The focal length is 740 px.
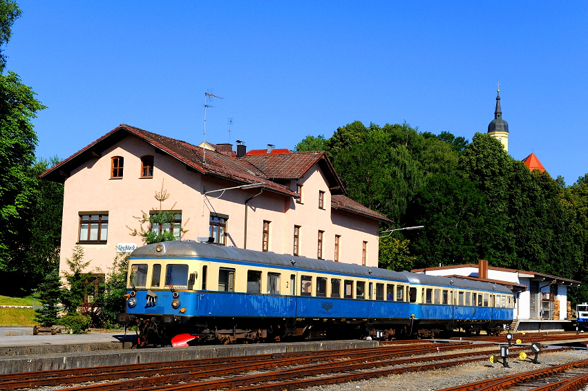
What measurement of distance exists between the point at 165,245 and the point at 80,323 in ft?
22.8

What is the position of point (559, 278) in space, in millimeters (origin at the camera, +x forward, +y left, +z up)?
(53438, -19110, -5947)

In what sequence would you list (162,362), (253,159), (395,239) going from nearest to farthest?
1. (162,362)
2. (253,159)
3. (395,239)

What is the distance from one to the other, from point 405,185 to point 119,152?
37.2 metres

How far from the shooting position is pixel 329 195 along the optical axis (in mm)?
41000

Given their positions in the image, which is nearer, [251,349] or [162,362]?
[162,362]

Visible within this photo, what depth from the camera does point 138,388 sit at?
12.0 metres

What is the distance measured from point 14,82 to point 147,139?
1636cm

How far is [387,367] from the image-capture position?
1845 centimetres

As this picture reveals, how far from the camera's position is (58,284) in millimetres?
28141

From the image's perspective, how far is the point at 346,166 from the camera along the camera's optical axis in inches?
2498

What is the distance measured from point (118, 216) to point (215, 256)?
1287cm

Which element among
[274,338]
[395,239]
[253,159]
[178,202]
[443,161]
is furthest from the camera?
[443,161]

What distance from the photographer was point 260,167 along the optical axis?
38.8 metres

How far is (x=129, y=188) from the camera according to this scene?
105 ft

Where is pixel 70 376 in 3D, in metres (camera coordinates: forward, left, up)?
(13.27, 3.99, -3.24)

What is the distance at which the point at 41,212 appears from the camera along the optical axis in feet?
187

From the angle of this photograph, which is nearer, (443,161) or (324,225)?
(324,225)

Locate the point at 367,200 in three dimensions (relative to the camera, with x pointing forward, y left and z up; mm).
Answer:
(62531, -6173, -437)

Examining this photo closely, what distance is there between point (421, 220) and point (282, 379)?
48.8 m

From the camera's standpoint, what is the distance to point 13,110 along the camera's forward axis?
139ft

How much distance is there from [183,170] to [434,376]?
1651 centimetres

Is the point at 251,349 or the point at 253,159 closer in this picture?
the point at 251,349
